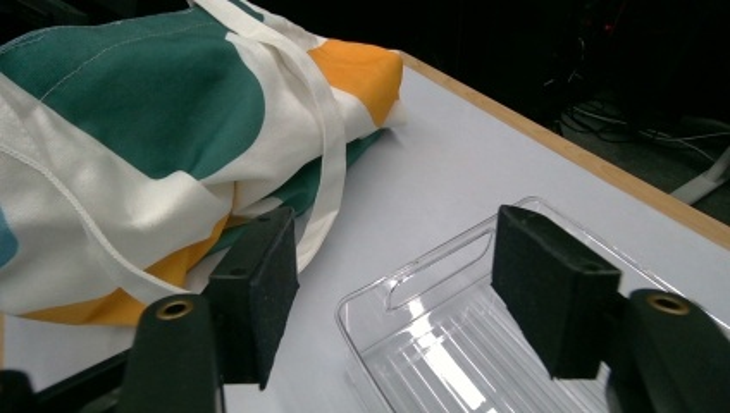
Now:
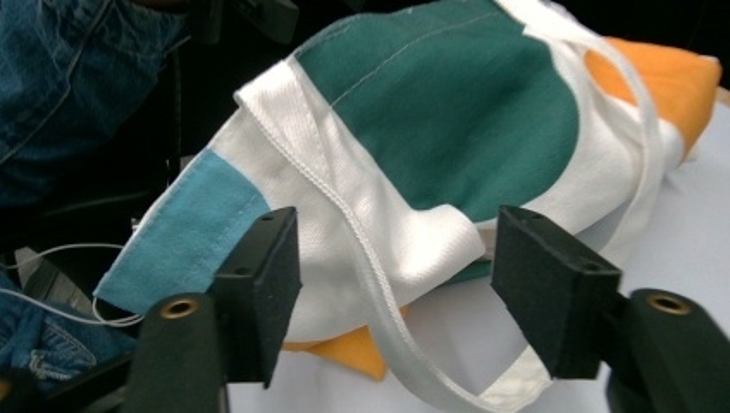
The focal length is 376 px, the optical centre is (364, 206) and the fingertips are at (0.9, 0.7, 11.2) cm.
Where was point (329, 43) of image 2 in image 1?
[23, 50]
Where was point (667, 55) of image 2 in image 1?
[367, 50]
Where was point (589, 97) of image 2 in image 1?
[278, 80]
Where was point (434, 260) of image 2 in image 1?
[165, 211]
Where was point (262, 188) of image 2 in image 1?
out of view
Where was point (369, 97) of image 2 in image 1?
[76, 91]
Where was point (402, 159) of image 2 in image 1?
[130, 139]
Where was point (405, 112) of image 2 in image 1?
[118, 102]
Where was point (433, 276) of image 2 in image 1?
[164, 222]
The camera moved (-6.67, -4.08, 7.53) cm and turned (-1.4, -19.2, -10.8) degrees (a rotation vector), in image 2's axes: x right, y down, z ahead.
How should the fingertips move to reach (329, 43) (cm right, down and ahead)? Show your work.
Match in image 1: (23, 50)
Lens distortion: small
With the camera's turn undone = (23, 50) rotated by (1.4, 19.2, 10.8) degrees = (229, 30)
Shift in x = 229 - 329 = -100 px
Pixels from centre = 229 - 364 = -135 px
Depth = (focal length * move right - pixels from centre * move ahead) / shift = (376 * (-6.67) - (-135) * 7.53) / (-100) = (-2507.92 - (-1016.55)) / (-100) = -1491.37 / (-100) = 14.9 cm
Right of the camera = (x - centre x) * depth / focal length = (329 - 364) * 14.9 / 376 = -1.4 cm
Down from the camera = (y - centre y) * depth / focal length = (43 - 206) * 14.9 / 376 = -6.5 cm
Offset = (right, down, depth) - fingertips = (-1.4, -6.5, 14.9) - (0.9, 0.7, 11.2) = (-2.3, -7.2, 3.7) cm
Is that point where the fingertips would close? no
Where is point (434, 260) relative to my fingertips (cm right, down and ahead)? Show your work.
Match in image 1: (165, 211)
Lens distortion: small
With the camera's turn undone = (165, 211) rotated by (1.4, 19.2, 10.8) degrees = (309, 179)
Shift in x = 309 - 434 = -125 px
Pixels from centre = 309 - 364 = -55 px
Depth = (focal length * move right - pixels from centre * move ahead) / shift = (376 * (-6.67) - (-55) * 7.53) / (-125) = (-2507.92 - (-414.15)) / (-125) = -2093.77 / (-125) = 16.8 cm
Right of the camera = (x - centre x) * depth / focal length = (434 - 364) * 16.8 / 376 = 3.1 cm
Down from the camera = (y - centre y) * depth / focal length = (260 - 206) * 16.8 / 376 = 2.4 cm
Offset = (right, down, depth) - fingertips = (3.1, 2.4, 16.8) - (0.9, 0.7, 11.2) = (2.2, 1.7, 5.6) cm
Is that point where the fingertips would close? no
